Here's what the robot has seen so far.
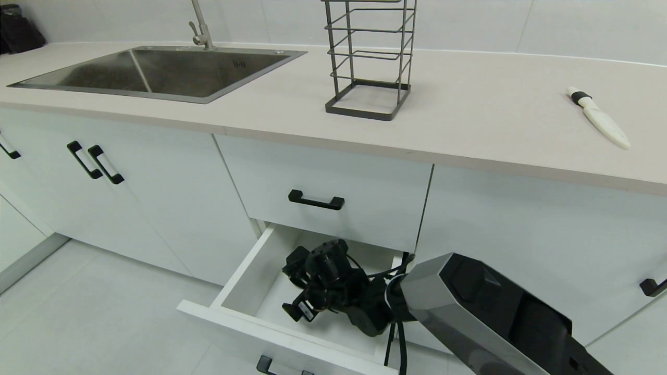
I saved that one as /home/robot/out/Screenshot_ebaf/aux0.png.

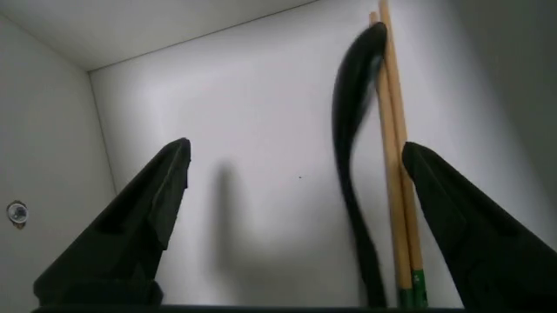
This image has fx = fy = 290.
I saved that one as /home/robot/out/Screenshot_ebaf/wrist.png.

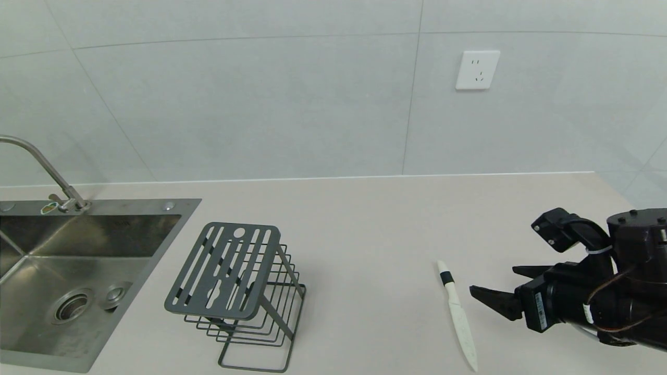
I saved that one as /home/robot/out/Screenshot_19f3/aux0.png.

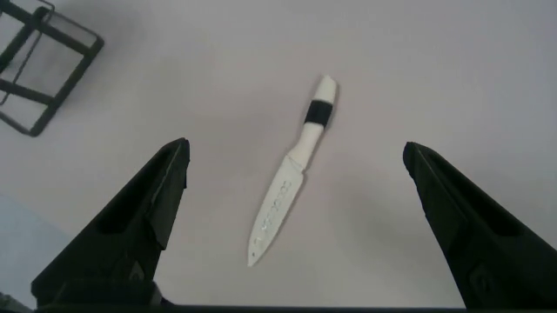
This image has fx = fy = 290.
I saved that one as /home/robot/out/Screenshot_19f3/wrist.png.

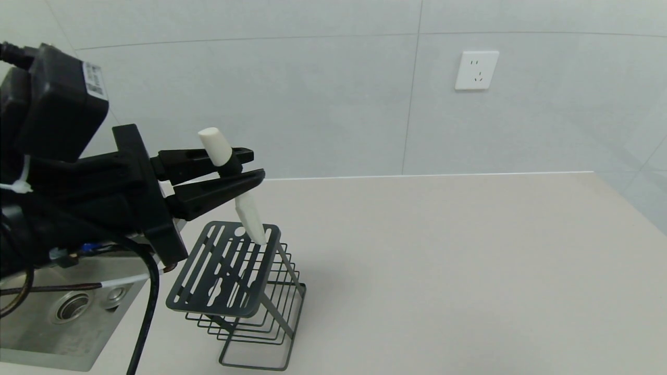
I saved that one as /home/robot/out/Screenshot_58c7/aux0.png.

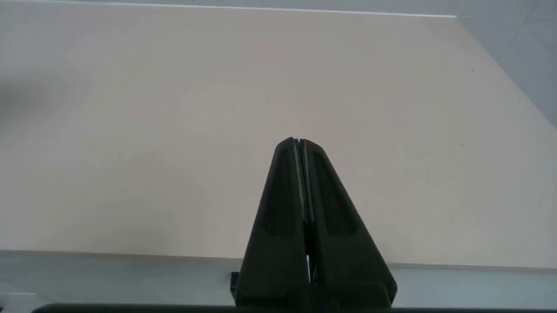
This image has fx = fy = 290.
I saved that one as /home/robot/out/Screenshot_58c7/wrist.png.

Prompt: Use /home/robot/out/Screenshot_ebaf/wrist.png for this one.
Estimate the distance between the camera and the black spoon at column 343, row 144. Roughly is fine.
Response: Approximately 16 centimetres.

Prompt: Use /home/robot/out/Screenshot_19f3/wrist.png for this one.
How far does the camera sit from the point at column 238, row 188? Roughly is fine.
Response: About 32 centimetres from the camera.

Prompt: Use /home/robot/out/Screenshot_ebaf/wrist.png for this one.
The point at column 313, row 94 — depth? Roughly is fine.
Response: About 18 centimetres from the camera.

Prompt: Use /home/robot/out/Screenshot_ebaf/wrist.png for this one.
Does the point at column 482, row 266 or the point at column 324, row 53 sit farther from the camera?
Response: It would be the point at column 324, row 53.

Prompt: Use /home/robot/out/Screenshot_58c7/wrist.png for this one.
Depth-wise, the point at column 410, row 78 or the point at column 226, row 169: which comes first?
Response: It looks like the point at column 226, row 169 is nearer.

